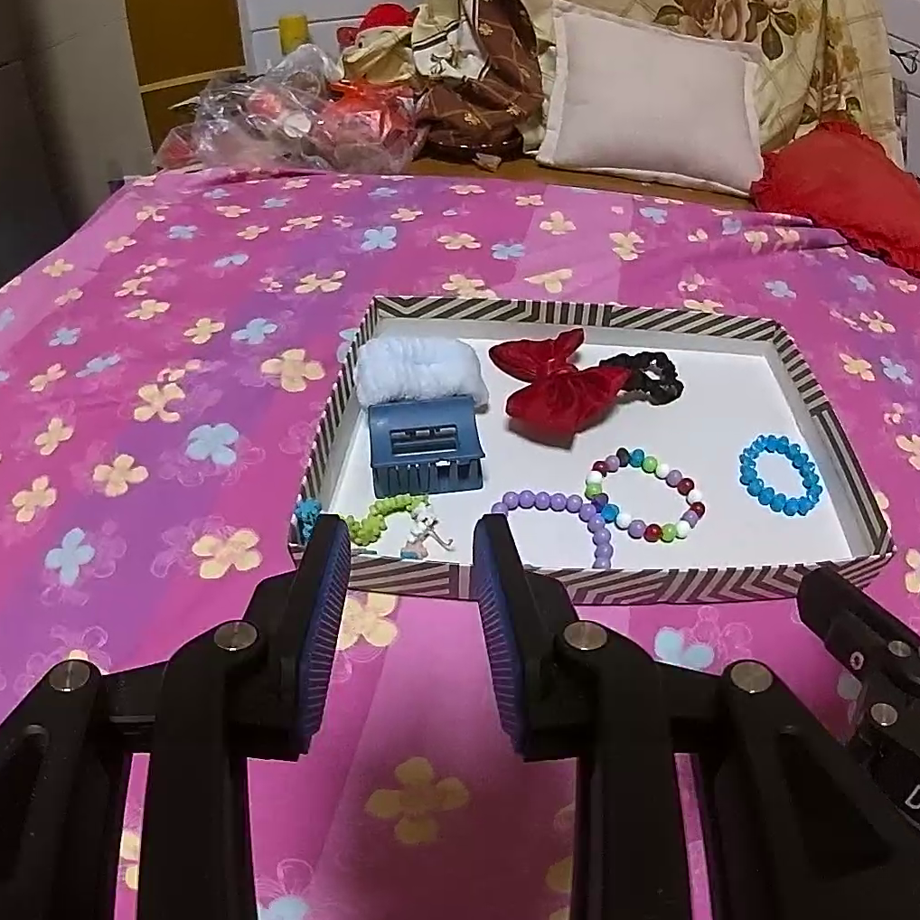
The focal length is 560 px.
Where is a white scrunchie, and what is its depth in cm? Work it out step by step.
Position in the image: (420, 370)
Edges: (354, 371), (481, 367)
Span in the image = √((481 − 354)² + (371 − 367)²) = 127 px
Physical span ≈ 8.1 cm
Distance from the camera = focal length × physical span / span in the image = 560 × 8.1 / 127 = 35.7 cm
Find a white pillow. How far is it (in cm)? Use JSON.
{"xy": [649, 98], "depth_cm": 80.6}
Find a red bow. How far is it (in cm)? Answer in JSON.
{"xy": [556, 385], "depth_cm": 36.1}
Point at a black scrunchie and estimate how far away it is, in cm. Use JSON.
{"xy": [649, 379], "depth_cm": 35.7}
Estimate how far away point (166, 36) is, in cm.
108.4
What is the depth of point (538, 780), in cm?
19.2
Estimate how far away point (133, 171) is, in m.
1.411
